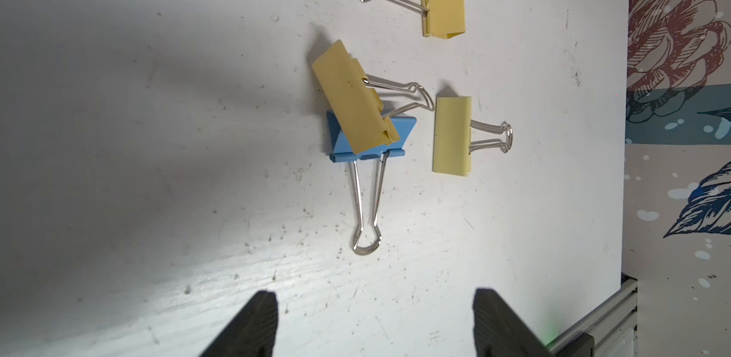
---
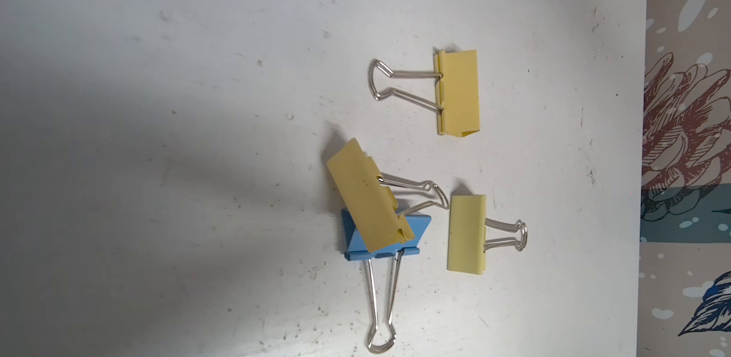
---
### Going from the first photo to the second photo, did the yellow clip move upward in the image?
no

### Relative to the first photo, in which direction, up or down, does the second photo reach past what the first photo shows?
up

